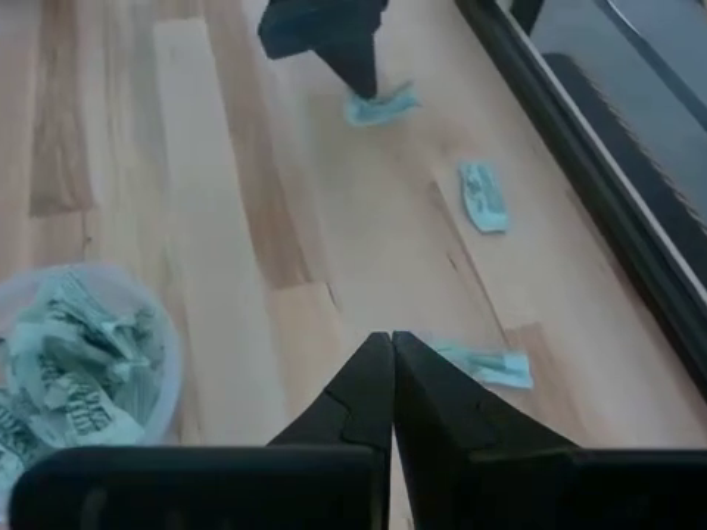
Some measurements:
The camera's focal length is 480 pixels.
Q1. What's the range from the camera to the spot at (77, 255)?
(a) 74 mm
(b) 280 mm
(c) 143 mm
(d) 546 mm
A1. b

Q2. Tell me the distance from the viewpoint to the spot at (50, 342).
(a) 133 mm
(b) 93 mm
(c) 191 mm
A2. c

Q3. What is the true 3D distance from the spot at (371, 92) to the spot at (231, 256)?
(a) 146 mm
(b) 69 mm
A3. a

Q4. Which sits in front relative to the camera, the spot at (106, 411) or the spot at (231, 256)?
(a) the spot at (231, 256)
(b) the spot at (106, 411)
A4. b

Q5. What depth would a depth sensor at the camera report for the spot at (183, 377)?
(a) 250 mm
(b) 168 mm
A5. a

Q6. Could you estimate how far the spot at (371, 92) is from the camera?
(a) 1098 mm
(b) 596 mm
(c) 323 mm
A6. c

